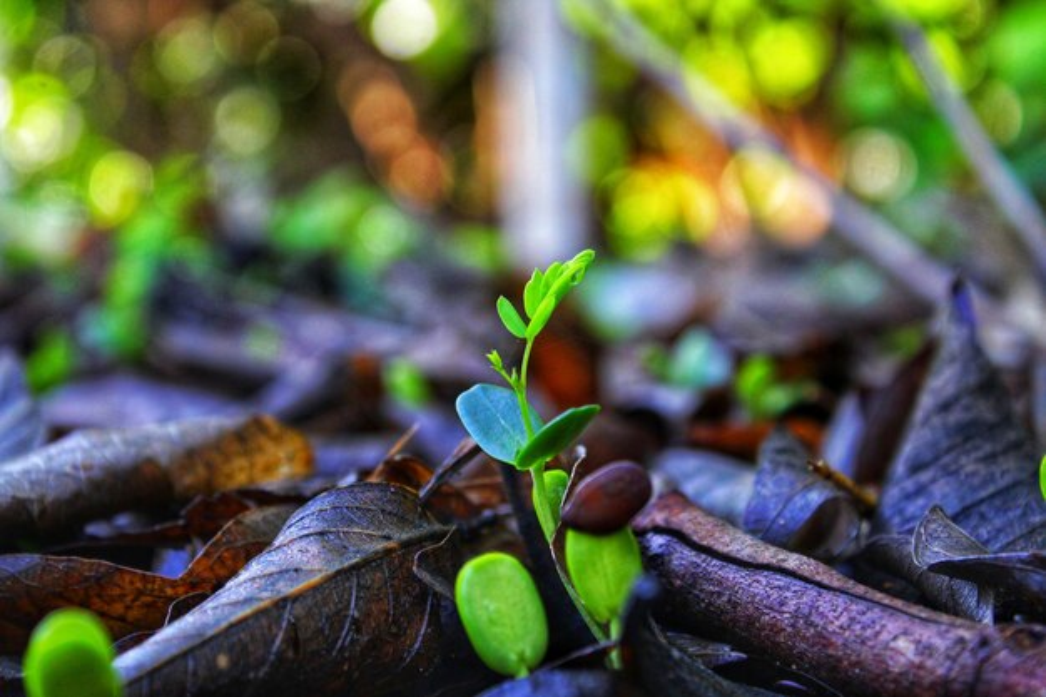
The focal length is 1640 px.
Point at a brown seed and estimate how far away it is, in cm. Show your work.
Position in the image: (607, 498)
Edges: (563, 524), (645, 473)
Size in the image = sqrt((645 - 563)^2 + (524 - 473)^2) = 97 px
Real size ≈ 1.2 cm
Depth = focal length * real size / size in the image = 1640 * 1.2 / 97 = 20.3 cm
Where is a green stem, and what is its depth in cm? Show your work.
Position in the image: (543, 500)
Edges: (527, 340), (597, 641)
Size in the image = sqrt((597 - 527)^2 + (641 - 340)^2) = 309 px
Real size ≈ 4.1 cm
Depth = focal length * real size / size in the image = 1640 * 4.1 / 309 = 21.8 cm
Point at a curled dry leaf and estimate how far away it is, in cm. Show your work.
Position in the image: (799, 502)
Edges: (759, 450), (837, 554)
Size in the image = sqrt((837 - 759)^2 + (554 - 450)^2) = 130 px
Real size ≈ 2.0 cm
Depth = focal length * real size / size in the image = 1640 * 2.0 / 130 = 25.2 cm
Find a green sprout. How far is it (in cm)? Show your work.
Position in the image: (550, 487)
Edges: (530, 667), (533, 273)
Size in the image = sqrt((533 - 530)^2 + (667 - 273)^2) = 394 px
Real size ≈ 5.2 cm
Depth = focal length * real size / size in the image = 1640 * 5.2 / 394 = 21.6 cm
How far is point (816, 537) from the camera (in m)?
0.262
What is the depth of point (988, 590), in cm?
21.6
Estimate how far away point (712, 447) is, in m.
0.316
